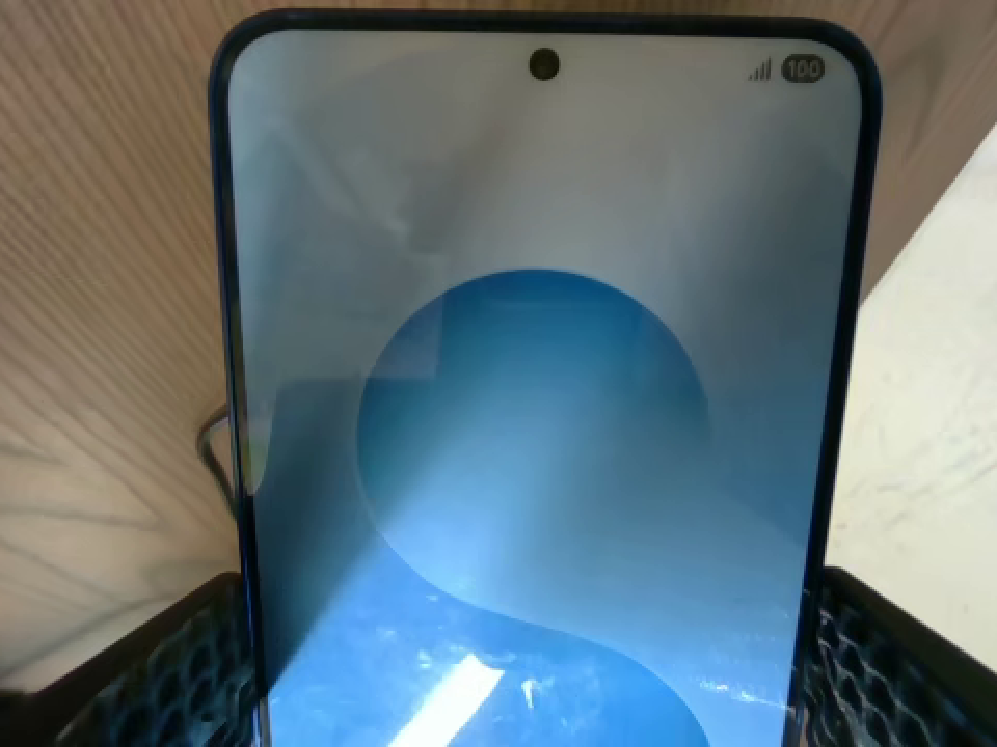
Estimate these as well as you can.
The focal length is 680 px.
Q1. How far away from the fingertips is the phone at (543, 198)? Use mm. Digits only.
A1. 57

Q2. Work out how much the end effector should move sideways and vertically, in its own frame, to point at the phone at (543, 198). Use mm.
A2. 4 to the right, 57 up

